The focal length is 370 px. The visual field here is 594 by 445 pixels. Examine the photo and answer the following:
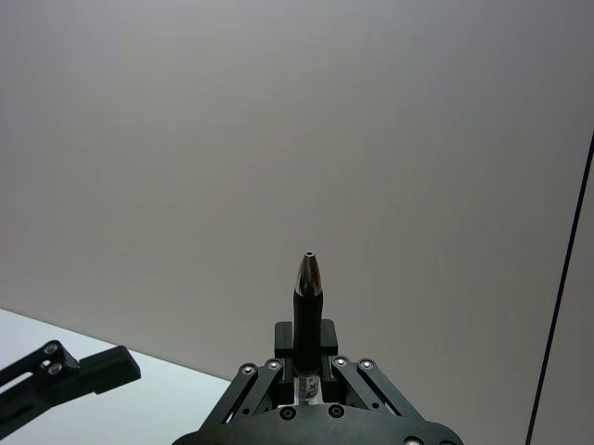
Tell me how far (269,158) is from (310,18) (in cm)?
16.8

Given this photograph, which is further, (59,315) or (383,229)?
(59,315)

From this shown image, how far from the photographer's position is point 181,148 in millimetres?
499

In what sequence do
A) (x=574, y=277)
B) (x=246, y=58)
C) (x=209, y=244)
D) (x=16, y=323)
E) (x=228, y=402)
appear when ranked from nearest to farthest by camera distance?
1. (x=228, y=402)
2. (x=574, y=277)
3. (x=246, y=58)
4. (x=209, y=244)
5. (x=16, y=323)

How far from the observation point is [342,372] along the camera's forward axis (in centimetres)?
13.0

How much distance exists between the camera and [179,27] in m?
0.473

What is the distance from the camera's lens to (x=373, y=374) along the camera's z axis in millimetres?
127

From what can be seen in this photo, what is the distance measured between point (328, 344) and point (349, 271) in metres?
0.313

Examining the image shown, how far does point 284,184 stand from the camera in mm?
461

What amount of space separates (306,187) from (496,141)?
212mm

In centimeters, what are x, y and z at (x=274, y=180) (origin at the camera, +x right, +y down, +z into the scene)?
(-2.6, -5.4, 46.5)

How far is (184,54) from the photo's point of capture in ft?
1.565

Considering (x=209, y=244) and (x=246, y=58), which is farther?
(x=209, y=244)

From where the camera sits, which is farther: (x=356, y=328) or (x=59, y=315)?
(x=59, y=315)

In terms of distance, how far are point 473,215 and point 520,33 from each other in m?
0.183

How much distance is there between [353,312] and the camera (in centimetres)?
45.5

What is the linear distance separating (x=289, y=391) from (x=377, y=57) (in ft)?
1.231

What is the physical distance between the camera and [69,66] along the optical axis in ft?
1.755

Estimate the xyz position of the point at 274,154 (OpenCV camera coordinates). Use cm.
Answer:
(-2.5, -8.6, 45.9)

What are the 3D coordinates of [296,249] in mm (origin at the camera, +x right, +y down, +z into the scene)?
(3, 34, 469)

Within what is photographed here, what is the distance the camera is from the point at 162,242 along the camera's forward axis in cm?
53.1

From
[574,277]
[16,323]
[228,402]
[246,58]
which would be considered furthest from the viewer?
[16,323]

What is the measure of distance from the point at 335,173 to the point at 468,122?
152 mm
